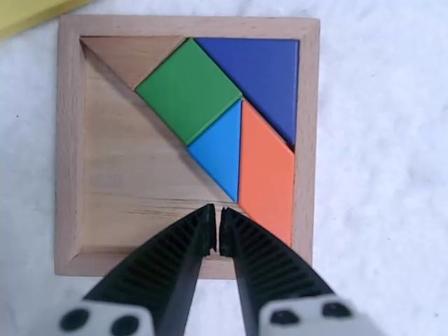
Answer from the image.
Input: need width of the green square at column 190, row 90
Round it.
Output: Probably around 3 cm.
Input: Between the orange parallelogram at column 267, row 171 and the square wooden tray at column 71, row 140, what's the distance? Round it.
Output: Around 9 cm, point to point.
